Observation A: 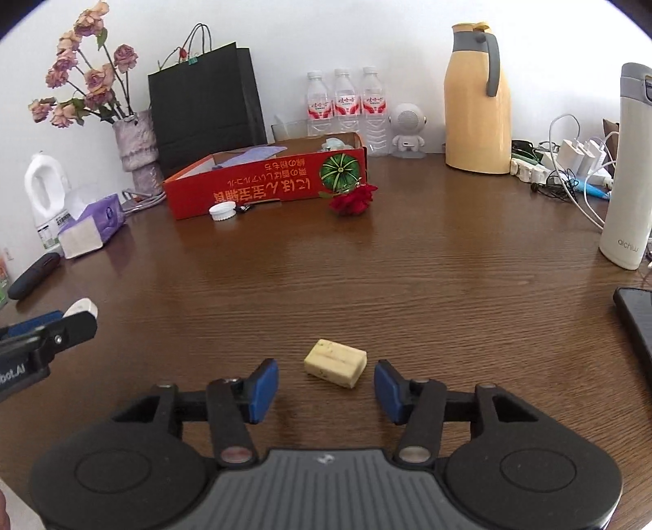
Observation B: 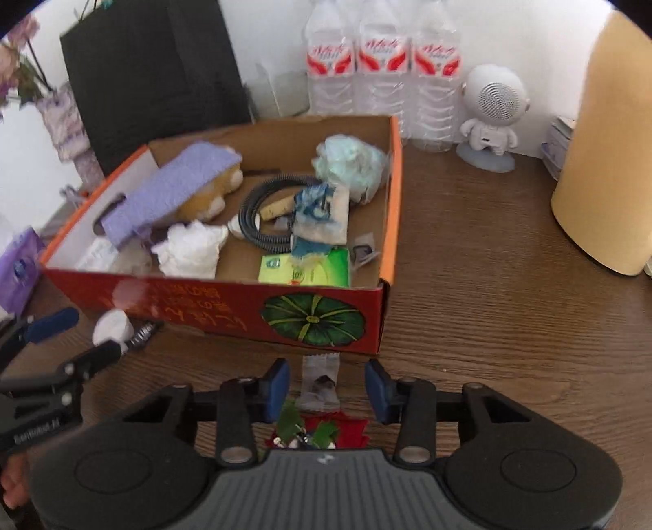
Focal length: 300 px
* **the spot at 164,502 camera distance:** 0.038 m.
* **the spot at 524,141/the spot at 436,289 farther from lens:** The spot at 524,141.
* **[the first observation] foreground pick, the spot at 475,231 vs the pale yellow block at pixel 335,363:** The pale yellow block at pixel 335,363.
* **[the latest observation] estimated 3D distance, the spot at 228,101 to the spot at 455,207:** 0.318 m.
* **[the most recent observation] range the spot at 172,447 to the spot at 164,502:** 0.017 m.
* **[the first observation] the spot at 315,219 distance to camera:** 0.365 m.
